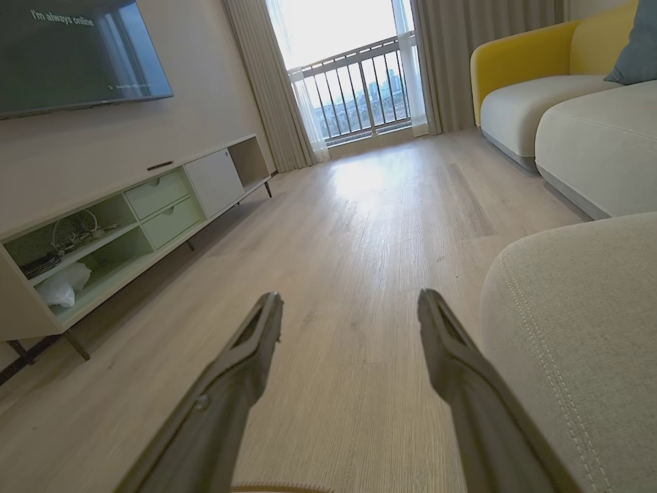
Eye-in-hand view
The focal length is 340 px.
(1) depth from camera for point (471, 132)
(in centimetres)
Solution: About 291.3 cm
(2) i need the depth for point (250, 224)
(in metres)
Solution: About 2.244 m
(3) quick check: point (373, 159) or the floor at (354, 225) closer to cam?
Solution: The floor at (354, 225)
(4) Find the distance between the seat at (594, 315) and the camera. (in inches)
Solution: About 11.3 in
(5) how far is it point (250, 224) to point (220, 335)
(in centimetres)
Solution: About 119.0 cm
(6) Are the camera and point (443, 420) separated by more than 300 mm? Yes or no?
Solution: Yes
